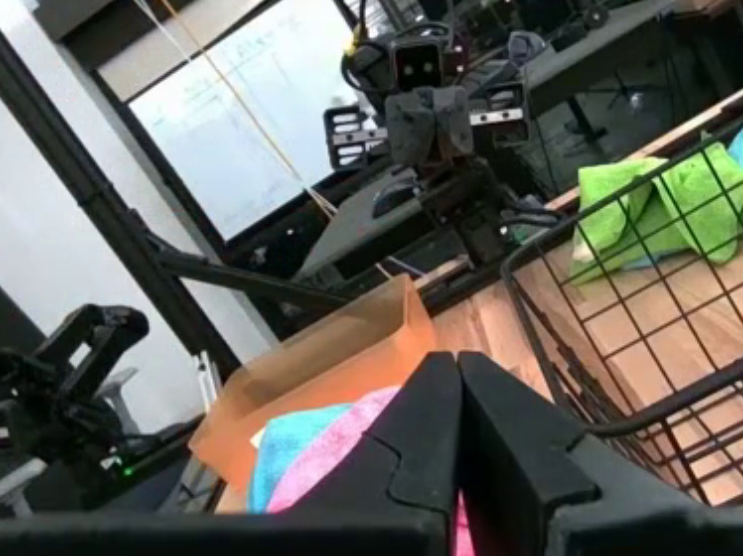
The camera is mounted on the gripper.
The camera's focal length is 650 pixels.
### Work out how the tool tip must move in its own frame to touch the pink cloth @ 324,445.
left: 66 mm, down: 220 mm, forward: 285 mm

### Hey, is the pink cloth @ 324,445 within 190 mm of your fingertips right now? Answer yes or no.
no

